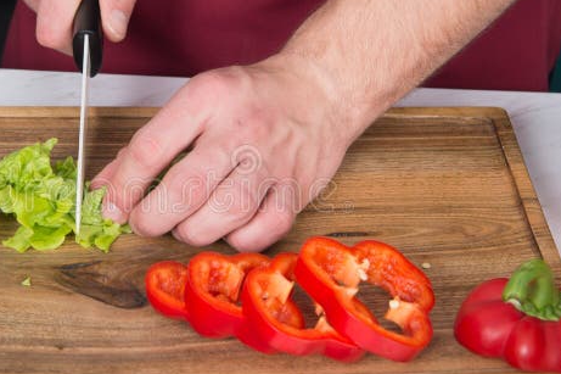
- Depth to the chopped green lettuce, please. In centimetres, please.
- The chopped green lettuce sits about 86.6 centimeters away.
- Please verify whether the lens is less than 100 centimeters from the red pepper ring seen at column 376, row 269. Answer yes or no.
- yes
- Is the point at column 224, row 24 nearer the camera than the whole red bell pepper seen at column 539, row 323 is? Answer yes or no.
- no
